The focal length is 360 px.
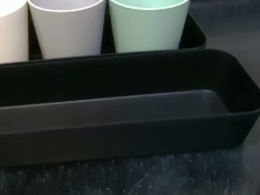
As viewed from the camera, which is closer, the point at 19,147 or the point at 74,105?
the point at 19,147

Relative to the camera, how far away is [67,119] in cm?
32.8

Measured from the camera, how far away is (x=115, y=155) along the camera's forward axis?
290 millimetres

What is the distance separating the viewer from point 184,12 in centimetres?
33.9

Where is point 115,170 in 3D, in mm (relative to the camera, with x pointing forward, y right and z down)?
(283, -13, 55)

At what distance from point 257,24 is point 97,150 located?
0.942 feet

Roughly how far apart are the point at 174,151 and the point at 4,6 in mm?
213

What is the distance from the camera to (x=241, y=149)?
30.7cm

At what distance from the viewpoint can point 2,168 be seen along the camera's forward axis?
27.9 cm

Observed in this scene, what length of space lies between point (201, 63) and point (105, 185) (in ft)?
0.47

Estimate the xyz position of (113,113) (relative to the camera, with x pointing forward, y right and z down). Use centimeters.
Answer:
(33.4, -1.6, 1.4)

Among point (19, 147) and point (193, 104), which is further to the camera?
point (193, 104)

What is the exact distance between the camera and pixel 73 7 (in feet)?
1.23

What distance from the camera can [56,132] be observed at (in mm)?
261

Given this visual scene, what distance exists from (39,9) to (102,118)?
11.4 cm

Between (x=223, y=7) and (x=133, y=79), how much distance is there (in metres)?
0.22

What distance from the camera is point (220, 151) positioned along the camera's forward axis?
305 mm

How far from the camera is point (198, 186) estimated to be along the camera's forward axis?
0.908 feet

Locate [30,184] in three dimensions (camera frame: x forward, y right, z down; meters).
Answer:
(0.269, -0.074, 0.065)

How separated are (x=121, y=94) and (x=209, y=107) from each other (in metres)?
0.08
